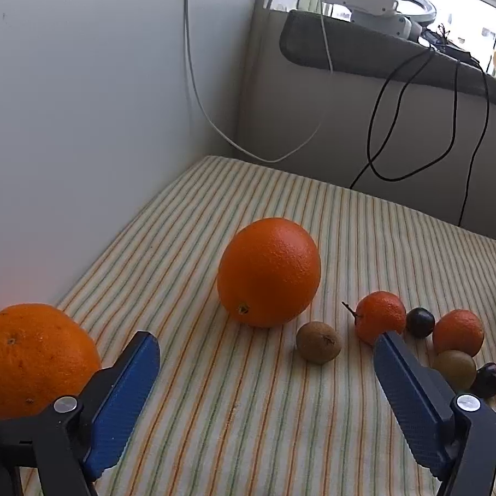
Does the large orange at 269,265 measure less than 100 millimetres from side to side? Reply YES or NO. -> YES
